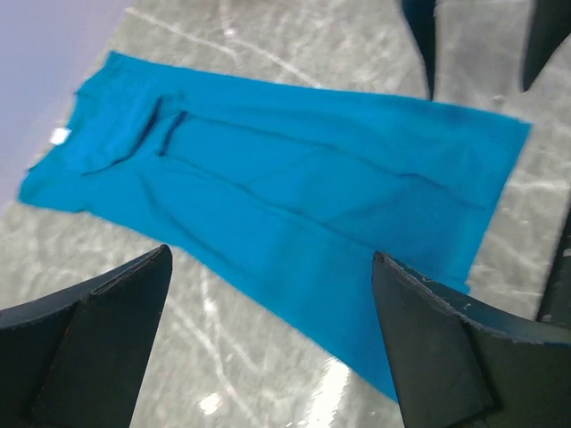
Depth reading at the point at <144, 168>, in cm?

About 45.3 cm from the camera.

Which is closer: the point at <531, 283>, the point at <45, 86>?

The point at <531, 283> is nearer.

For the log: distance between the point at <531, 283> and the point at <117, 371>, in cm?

The distance is about 28.6 cm.

